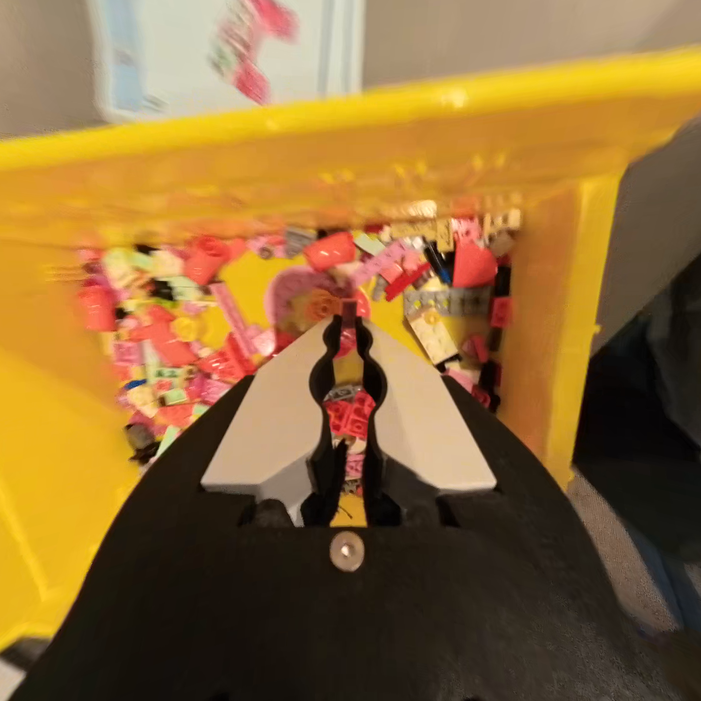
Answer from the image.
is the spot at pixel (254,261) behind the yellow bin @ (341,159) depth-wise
yes

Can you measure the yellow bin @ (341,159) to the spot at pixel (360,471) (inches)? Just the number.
7.1

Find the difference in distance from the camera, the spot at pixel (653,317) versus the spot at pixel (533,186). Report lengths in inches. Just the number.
5.9

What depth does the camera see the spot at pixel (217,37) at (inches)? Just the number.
5.8

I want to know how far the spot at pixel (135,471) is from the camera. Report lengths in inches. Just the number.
8.6

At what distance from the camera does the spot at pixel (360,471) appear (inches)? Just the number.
7.9

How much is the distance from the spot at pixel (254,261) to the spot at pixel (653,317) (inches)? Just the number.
13.4

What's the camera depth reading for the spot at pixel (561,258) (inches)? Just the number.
4.9

